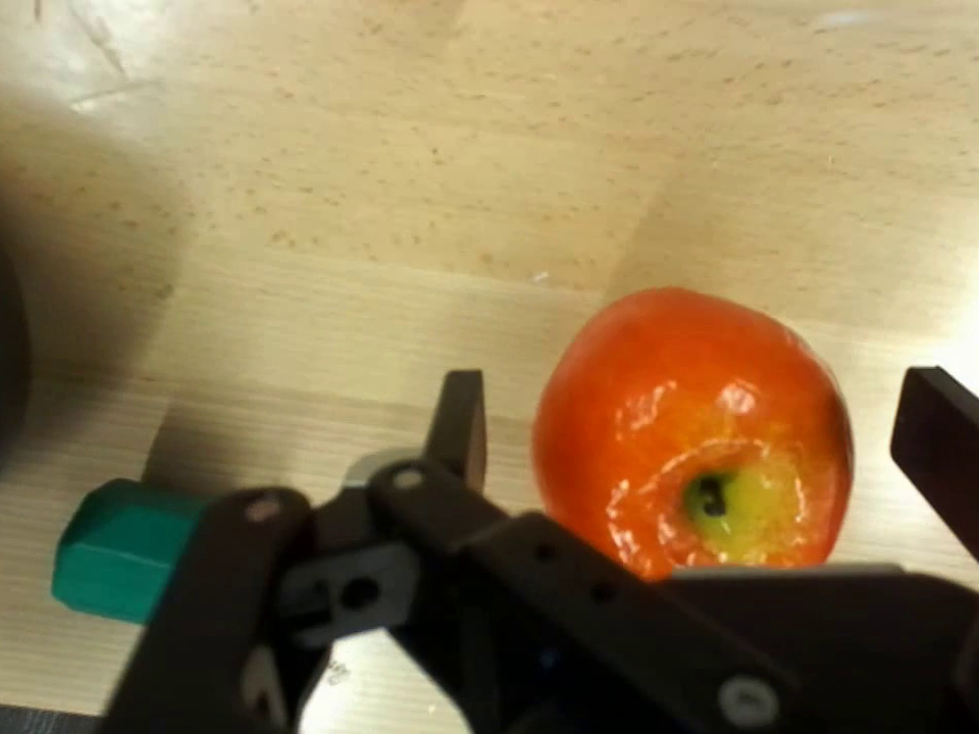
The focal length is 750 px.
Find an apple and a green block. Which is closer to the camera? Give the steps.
Apple: pixel (693, 426), depth ≈ 15.9 cm
Green block: pixel (127, 533), depth ≈ 21.4 cm
Comparison: 15.9 < 21.4
Closer: apple
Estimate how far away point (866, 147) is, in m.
0.225
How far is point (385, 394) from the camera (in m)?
0.241
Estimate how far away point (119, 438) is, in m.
0.246
